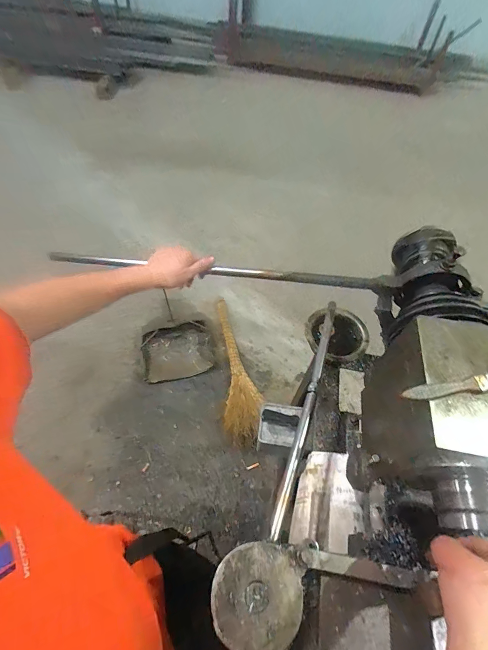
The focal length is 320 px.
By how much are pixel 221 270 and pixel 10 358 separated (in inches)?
14.20

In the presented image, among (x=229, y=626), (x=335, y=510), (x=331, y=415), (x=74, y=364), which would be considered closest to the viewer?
(x=229, y=626)

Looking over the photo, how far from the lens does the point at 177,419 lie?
138.0 centimetres

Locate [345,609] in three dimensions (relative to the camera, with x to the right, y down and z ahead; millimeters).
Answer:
(114, 322, 349)

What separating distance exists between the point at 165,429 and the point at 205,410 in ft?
0.602

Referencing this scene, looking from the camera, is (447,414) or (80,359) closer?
(447,414)

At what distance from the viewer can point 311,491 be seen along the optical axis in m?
0.570

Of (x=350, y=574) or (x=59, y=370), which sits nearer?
(x=350, y=574)

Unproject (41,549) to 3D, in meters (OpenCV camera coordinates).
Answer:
(-0.152, 0.170, 0.238)

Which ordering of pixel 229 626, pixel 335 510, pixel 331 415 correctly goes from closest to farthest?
pixel 229 626 < pixel 335 510 < pixel 331 415

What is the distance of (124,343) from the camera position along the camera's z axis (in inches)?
59.97

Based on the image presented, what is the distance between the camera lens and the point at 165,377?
1477mm

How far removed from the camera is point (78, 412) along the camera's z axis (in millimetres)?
1343

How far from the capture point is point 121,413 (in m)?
1.375

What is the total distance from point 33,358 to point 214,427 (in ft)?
2.755

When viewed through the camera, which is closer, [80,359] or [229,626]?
[229,626]

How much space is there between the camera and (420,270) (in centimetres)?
52.8

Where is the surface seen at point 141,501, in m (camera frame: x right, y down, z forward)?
(-0.382, 0.663, 1.181)

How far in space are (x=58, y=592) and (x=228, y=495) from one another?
1093mm

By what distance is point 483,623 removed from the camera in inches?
9.51

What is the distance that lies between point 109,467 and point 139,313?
2.507 feet

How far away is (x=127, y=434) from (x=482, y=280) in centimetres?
190.7

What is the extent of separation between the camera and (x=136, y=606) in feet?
1.113
